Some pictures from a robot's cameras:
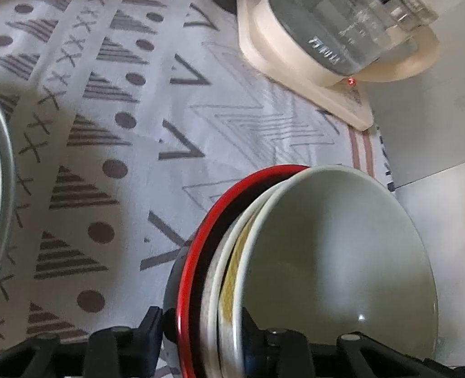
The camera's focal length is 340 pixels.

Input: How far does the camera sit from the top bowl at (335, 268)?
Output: In this image, the depth of the top bowl at (335, 268) is roughly 21.2cm.
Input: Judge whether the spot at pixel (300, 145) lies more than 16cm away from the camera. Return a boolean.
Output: true
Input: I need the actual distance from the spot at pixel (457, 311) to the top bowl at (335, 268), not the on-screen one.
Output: distance from the spot at pixel (457, 311) to the top bowl at (335, 268) is roughly 84.9cm
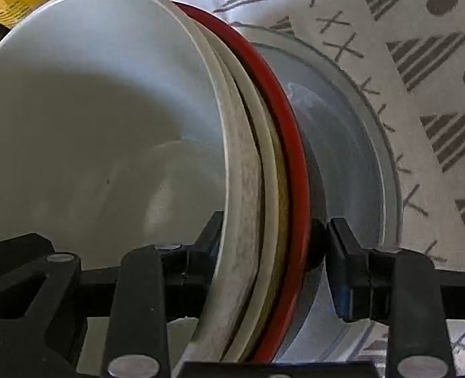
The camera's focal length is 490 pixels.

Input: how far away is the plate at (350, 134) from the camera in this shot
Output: The plate at (350, 134) is at a depth of 20.7cm.
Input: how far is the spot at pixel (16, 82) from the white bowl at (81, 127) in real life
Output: From the white bowl at (81, 127) to the spot at pixel (16, 82) it is 3.2cm.
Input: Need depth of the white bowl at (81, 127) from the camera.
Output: Along the camera's viewing axis, the white bowl at (81, 127) is 19.2cm out.
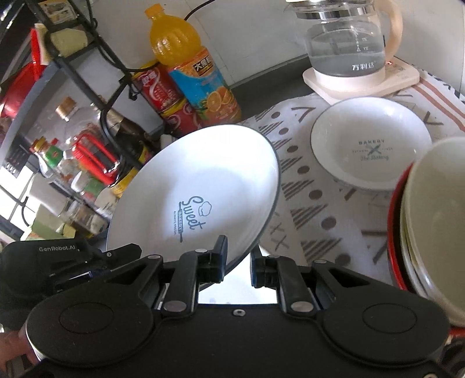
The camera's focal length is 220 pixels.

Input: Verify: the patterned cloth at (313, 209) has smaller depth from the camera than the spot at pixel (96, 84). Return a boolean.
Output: true
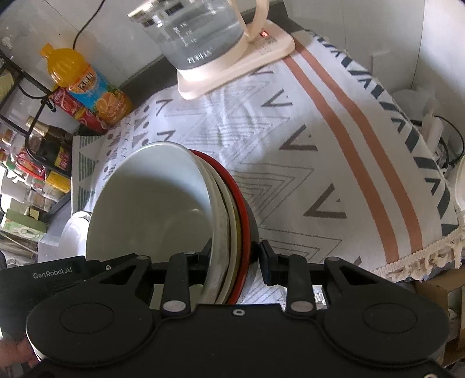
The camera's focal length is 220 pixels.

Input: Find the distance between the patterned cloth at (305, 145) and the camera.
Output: In camera coordinates, the patterned cloth at (305, 145) has a depth of 24.5cm.
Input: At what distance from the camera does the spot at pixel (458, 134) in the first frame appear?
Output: The camera is separated from the spot at pixel (458, 134) in the first frame by 74.6cm.
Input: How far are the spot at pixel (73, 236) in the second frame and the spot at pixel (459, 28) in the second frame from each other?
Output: The direct distance between the spot at pixel (73, 236) in the second frame and the spot at pixel (459, 28) in the second frame works out to 21.8cm.
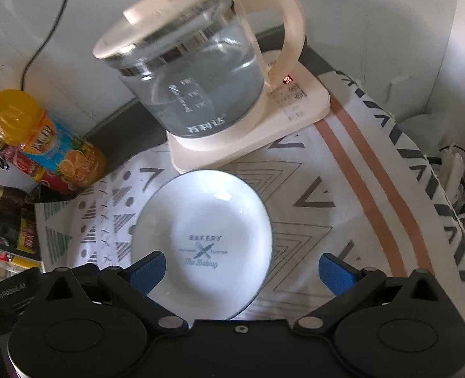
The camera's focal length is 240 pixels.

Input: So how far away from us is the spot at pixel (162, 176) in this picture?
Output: From where the picture was taken, the spot at pixel (162, 176) is about 33.4cm away.
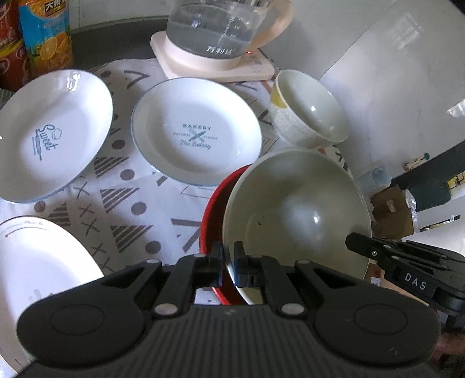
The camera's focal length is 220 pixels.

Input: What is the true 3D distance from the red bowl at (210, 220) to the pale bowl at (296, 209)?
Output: In the real scene, the red bowl at (210, 220) and the pale bowl at (296, 209) are separated by 9.8cm, point to point.
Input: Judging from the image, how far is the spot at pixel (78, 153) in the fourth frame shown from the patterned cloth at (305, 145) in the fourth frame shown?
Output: From the spot at pixel (78, 153) in the fourth frame shown to the patterned cloth at (305, 145) in the fourth frame shown it is 49.4cm.
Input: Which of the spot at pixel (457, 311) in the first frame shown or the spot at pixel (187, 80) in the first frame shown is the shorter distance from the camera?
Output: Out of the spot at pixel (457, 311) in the first frame shown and the spot at pixel (187, 80) in the first frame shown, closest to the camera is the spot at pixel (187, 80) in the first frame shown.
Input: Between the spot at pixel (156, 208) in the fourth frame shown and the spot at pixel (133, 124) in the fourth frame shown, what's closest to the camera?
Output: In the depth comparison of the spot at pixel (156, 208) in the fourth frame shown and the spot at pixel (133, 124) in the fourth frame shown, the closer one is the spot at pixel (156, 208) in the fourth frame shown.
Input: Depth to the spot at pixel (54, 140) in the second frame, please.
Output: The spot at pixel (54, 140) in the second frame is at a depth of 19.2cm.
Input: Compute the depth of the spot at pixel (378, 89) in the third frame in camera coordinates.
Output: From the lens, the spot at pixel (378, 89) in the third frame is about 28.5cm away.
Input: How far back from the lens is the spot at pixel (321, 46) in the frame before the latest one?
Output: The spot at pixel (321, 46) in the frame before the latest one sits 39.5cm from the camera.
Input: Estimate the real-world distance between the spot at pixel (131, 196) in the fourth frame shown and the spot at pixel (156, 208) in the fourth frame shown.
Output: The direct distance between the spot at pixel (131, 196) in the fourth frame shown and the spot at pixel (156, 208) in the fourth frame shown works out to 2.6cm.
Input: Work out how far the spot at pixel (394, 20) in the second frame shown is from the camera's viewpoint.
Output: The photo places the spot at pixel (394, 20) in the second frame shown at a depth of 25.0cm.
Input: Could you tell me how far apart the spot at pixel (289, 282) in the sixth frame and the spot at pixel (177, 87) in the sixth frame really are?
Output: Straight-line distance, the spot at pixel (289, 282) in the sixth frame to the spot at pixel (177, 87) in the sixth frame: 29.8cm.
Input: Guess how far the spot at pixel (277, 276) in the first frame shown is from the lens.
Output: In camera coordinates, the spot at pixel (277, 276) in the first frame shown has a depth of 20.5cm.
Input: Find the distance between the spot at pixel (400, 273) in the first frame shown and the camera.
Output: Relative to the camera, the spot at pixel (400, 273) in the first frame shown sits at a depth of 19.3cm.
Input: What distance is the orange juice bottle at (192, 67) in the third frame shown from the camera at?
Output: From the lens, the orange juice bottle at (192, 67) in the third frame shown is about 31.3cm away.
